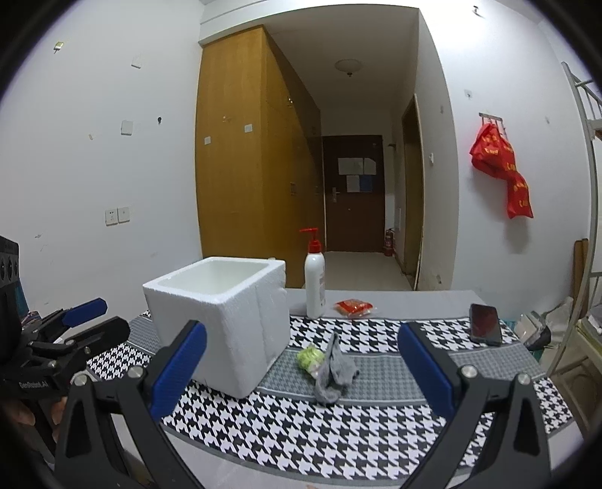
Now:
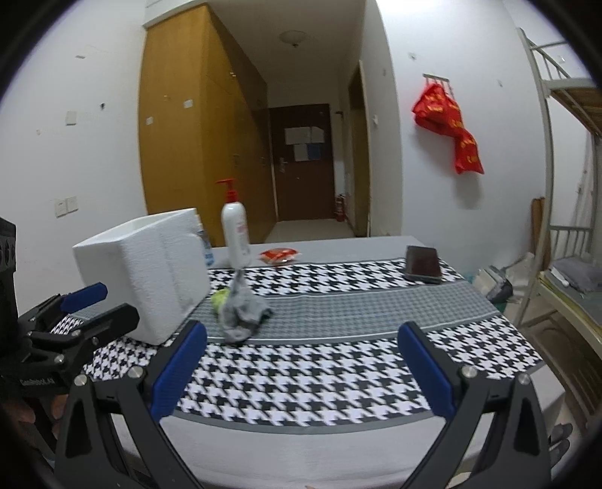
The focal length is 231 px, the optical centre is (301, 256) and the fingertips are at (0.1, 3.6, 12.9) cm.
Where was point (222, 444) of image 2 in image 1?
out of view
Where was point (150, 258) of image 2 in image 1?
[247, 319]
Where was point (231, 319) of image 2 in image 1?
[325, 381]
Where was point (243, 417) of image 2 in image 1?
[341, 474]
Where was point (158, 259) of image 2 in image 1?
[253, 319]
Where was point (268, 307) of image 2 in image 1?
[357, 369]
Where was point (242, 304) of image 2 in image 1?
[337, 369]
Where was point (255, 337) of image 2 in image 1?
[344, 397]
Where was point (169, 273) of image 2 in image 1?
[260, 331]
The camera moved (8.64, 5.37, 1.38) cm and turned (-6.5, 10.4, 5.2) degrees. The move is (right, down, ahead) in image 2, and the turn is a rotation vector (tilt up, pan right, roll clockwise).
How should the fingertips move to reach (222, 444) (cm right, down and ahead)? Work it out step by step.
In image 1: out of view, so can't triangulate
Depth by eye ≈ 14.7 cm
Right of the camera ≈ -7.2 cm
Down from the camera ≈ 17.0 cm
Offset = (right, down, depth) − fingertips = (-7.2, 17.0, 14.7) − (0.1, 3.6, 12.9) = (-7.3, 13.4, 1.8) cm
If I closed now, would that point be between the fingertips? no
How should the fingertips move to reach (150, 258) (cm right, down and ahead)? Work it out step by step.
In image 1: (247, 319)
Lens distortion: too large to triangulate
Depth by eye ≈ 25.8 cm
Right of the camera ≈ -19.9 cm
Down from the camera ≈ 0.3 cm
Offset = (right, down, depth) − fingertips = (-19.9, 0.3, 25.8) − (0.1, 3.6, 12.9) = (-20.0, -3.3, 12.9) cm
If I closed now, would that point be between the fingertips? no
